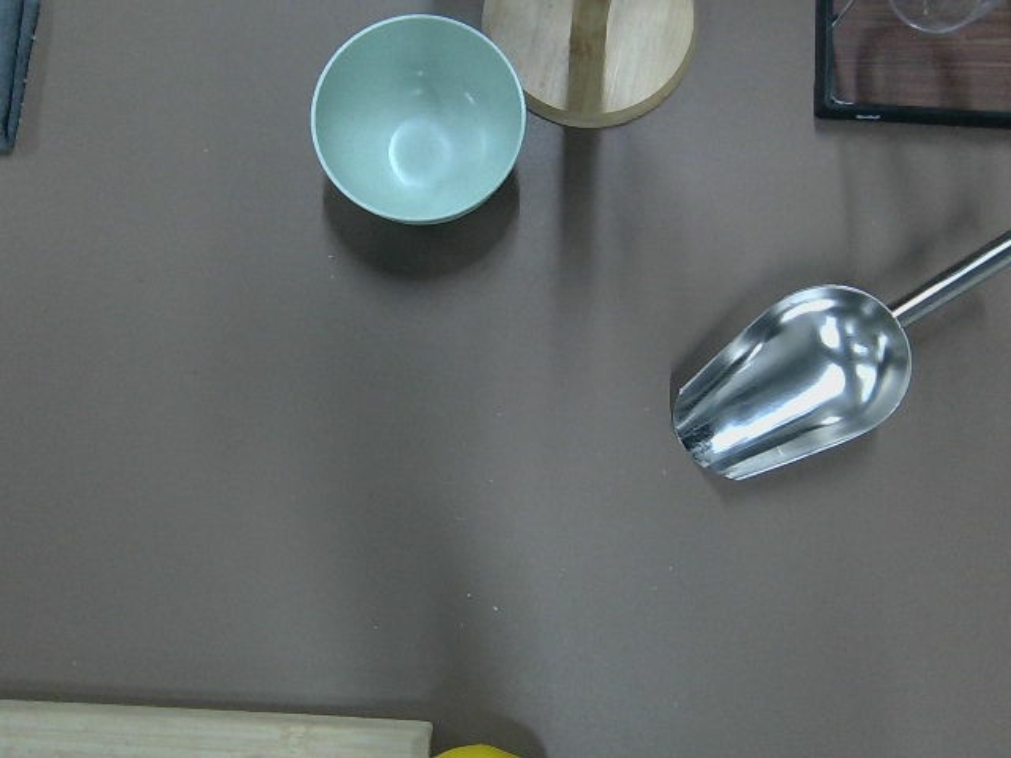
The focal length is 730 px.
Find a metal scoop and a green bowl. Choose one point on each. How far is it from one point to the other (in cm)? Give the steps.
Metal scoop: at (798, 381), depth ≈ 46.6 cm
Green bowl: at (419, 119), depth ≈ 50.5 cm
Gap in the image plane ≈ 30.6 cm
Depth gap = 50.5 - 46.6 = 3.9 cm
Distance = √(gap in the image plane² + depth gap²) = √(30.6² + 3.9²) = 30.8 cm
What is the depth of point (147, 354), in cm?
49.9
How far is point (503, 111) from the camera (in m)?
0.475
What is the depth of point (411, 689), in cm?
47.5
